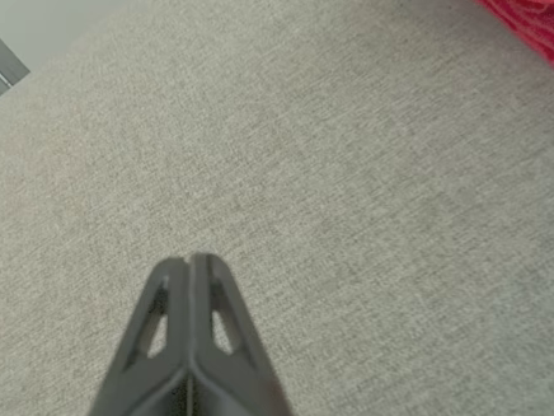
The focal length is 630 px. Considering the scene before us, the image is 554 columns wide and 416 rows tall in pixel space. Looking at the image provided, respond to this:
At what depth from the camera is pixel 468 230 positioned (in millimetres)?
176

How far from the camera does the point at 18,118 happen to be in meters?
0.357

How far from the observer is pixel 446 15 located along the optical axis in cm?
23.0

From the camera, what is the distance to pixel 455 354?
15.8cm

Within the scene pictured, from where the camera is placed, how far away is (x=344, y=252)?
0.615ft

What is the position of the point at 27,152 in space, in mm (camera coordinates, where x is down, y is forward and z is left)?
(-30, 316, 130)

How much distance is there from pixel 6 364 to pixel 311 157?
0.133 m

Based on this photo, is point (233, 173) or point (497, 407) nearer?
point (497, 407)

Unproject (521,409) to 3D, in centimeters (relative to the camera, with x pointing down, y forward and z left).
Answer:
(4.4, 14.6, -5.3)

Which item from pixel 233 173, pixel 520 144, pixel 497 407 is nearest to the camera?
pixel 497 407

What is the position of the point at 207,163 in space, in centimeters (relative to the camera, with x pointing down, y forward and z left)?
(-1.7, 23.8, 2.6)

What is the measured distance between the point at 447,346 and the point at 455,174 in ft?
0.170

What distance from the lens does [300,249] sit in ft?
0.637

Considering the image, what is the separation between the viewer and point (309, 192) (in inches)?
8.15

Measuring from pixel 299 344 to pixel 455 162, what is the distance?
6.8cm

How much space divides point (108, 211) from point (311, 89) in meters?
0.092

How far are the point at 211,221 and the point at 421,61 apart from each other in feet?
0.289

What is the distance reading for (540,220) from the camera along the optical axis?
0.170 m

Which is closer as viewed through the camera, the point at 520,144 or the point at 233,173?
the point at 520,144

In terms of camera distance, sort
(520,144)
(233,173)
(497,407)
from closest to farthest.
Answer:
(497,407)
(520,144)
(233,173)

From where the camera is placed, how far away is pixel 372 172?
0.658 feet

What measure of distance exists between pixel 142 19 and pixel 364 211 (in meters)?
0.221
